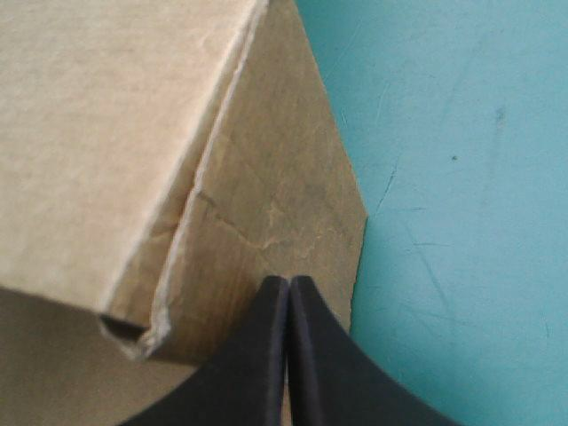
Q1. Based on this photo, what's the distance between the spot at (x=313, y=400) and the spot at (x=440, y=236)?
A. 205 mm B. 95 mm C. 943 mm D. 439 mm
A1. A.

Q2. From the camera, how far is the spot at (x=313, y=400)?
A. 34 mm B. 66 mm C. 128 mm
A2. B.

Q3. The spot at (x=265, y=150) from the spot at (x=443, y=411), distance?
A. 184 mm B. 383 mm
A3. A.

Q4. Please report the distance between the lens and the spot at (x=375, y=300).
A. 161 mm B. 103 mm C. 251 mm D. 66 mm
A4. C.

